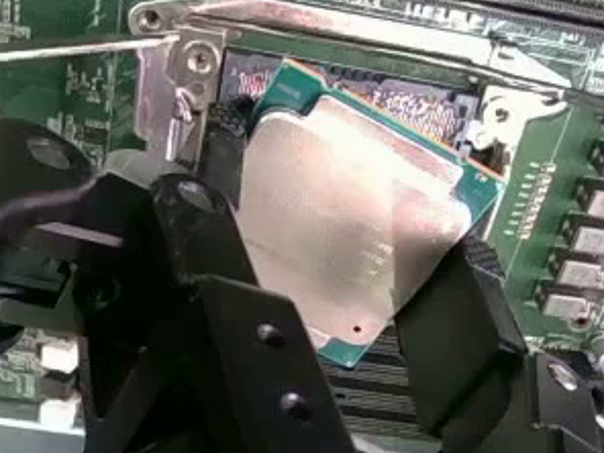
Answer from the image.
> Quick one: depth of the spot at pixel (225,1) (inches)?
7.0
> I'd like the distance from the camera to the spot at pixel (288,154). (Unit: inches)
5.6
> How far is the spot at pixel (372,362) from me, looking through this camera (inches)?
9.0
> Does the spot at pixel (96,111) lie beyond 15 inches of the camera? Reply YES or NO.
NO
